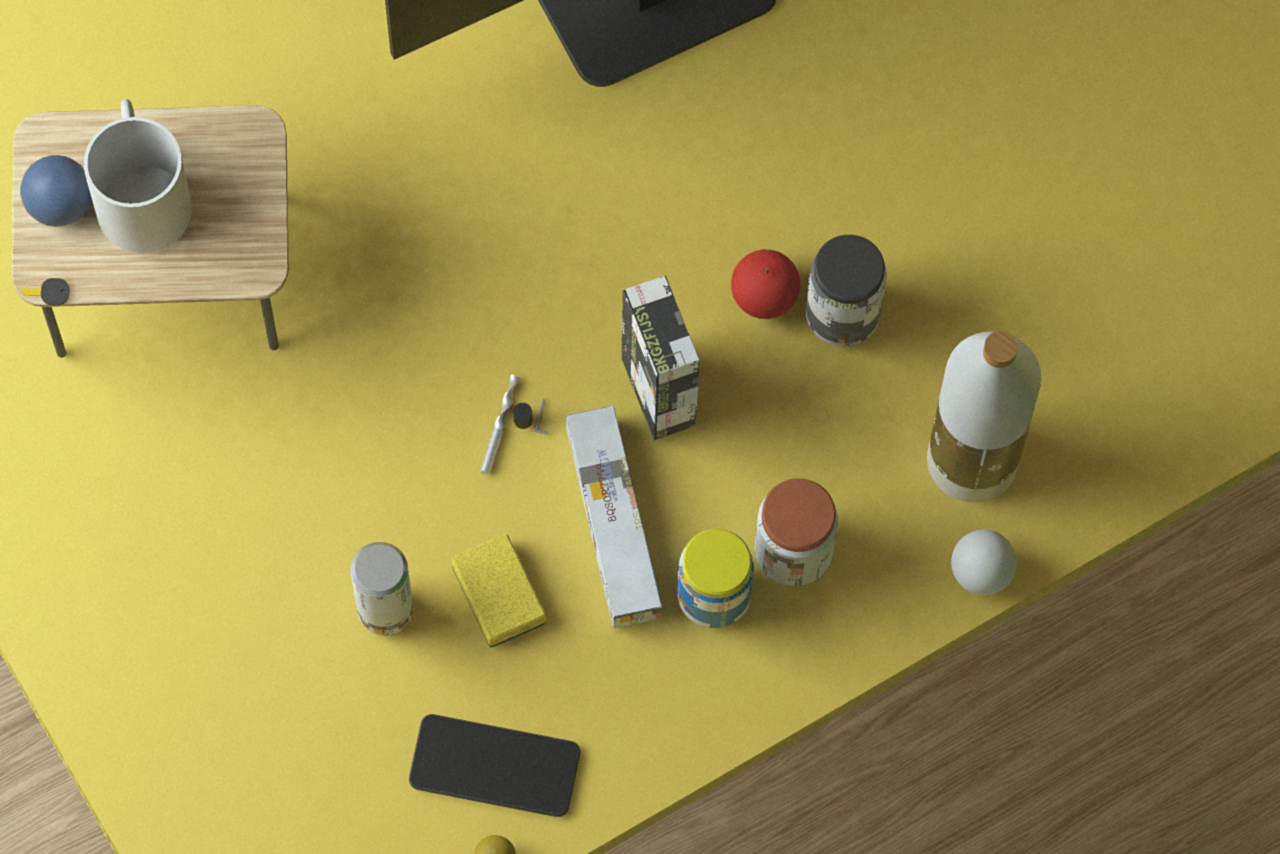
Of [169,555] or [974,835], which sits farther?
[974,835]

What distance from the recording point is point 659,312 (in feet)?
13.469

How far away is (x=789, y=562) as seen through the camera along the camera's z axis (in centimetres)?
413.9

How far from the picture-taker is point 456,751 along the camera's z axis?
13.602 ft

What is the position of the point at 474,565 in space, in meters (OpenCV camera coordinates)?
(-0.157, 0.131, 4.186)

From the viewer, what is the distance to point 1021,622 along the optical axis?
16.691 ft

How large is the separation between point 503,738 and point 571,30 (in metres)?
0.730

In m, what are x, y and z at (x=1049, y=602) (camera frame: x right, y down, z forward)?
(0.472, 0.202, 5.096)

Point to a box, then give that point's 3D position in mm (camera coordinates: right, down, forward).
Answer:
(659, 357), at (18, -64, 4091)

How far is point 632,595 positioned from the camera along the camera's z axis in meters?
4.167

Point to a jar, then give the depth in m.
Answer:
(796, 532), 4.109 m

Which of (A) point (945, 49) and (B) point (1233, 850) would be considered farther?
(B) point (1233, 850)

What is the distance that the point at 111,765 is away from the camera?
13.603 feet

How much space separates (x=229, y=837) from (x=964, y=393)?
0.802 metres

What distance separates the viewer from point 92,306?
4.299m

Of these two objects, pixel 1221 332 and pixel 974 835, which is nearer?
pixel 1221 332

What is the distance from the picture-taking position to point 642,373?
13.694ft

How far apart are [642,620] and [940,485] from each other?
1.038 feet

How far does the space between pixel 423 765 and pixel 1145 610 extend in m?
1.239
